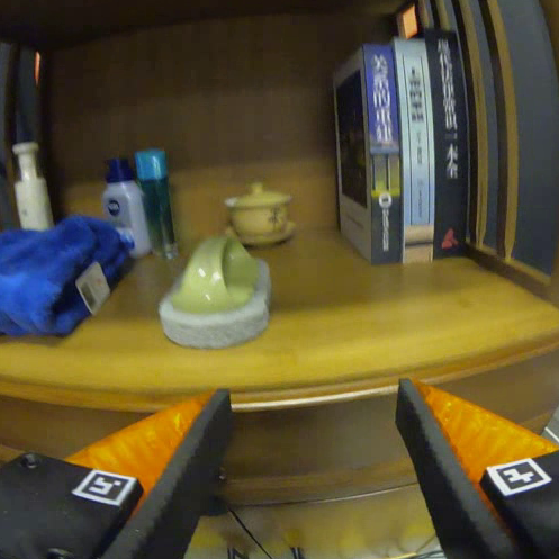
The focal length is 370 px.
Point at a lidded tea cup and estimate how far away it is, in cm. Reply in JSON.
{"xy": [259, 216], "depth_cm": 42.8}
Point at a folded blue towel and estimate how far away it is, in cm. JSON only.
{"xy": [23, 278], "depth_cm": 20.8}
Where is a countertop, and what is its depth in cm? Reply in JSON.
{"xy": [388, 322], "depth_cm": 24.3}
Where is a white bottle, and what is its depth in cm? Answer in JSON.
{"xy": [30, 187], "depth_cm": 35.9}
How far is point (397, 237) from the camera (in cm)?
35.5
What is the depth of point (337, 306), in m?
0.274
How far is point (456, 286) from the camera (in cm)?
29.1
